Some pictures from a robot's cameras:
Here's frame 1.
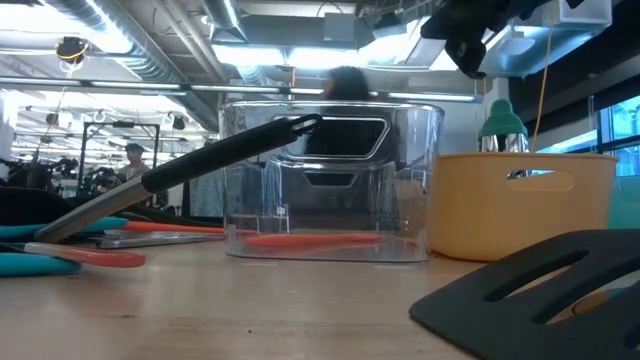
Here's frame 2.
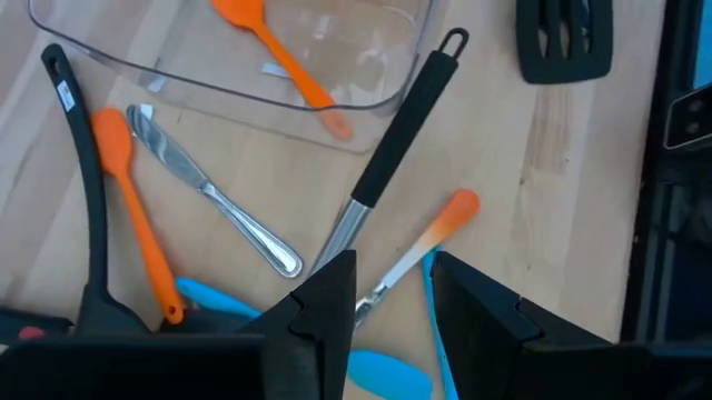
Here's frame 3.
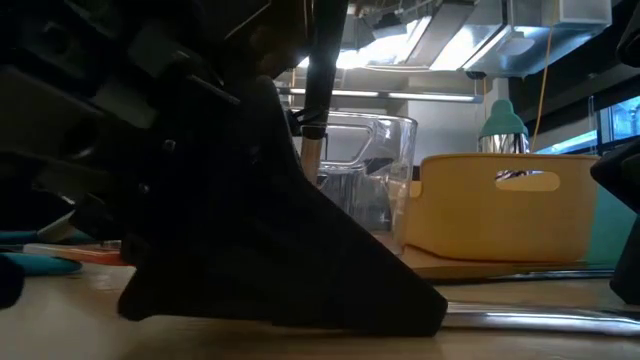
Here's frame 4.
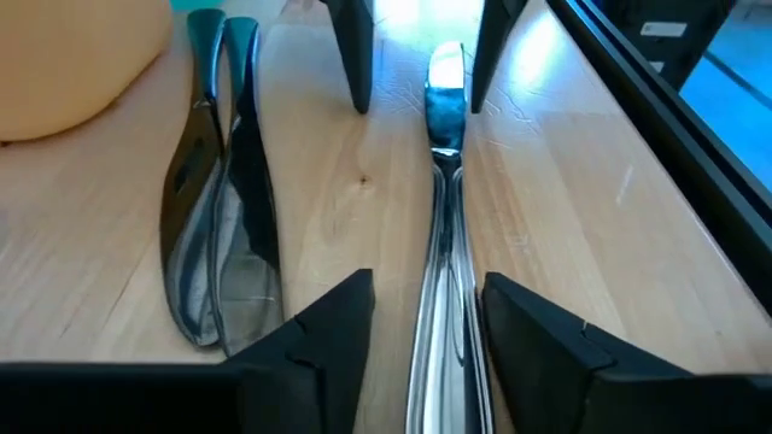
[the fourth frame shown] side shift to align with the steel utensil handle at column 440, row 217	Right 0.7cm.
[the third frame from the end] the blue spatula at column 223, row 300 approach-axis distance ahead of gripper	13.0cm.
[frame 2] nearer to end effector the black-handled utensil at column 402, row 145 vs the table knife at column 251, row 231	The black-handled utensil.
